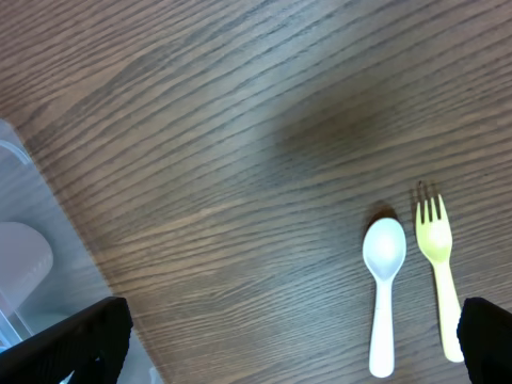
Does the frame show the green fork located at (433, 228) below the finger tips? No.
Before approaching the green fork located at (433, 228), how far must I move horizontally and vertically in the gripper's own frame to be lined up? To center the green fork located at (433, 228) on the tool axis, the gripper moves 107 mm to the right and 62 mm down.
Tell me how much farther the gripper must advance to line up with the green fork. The along-axis distance from the fingertips to the green fork works out to 152 mm.
